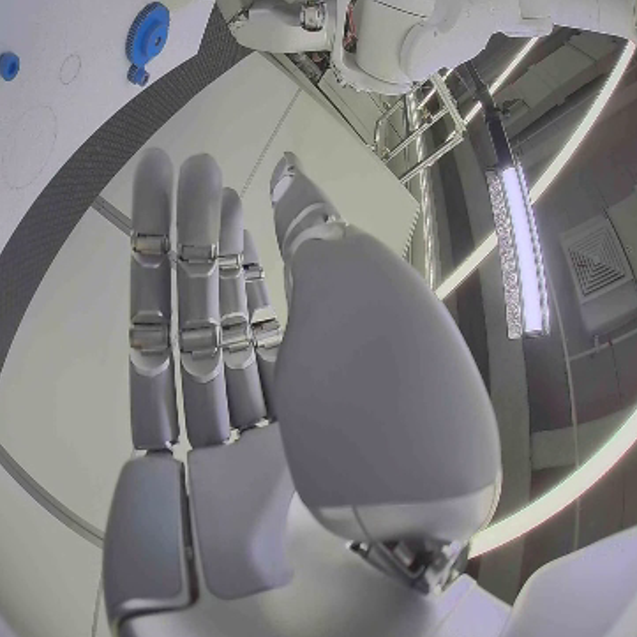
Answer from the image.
The surface at x=136, y=82 appears at a camera distance of 15.9cm.
The camera sees the surface at x=360, y=182 at a depth of 121.1cm.
The segment joining the surface at x=355, y=196 and the surface at x=269, y=143 has a length of 52.2cm.
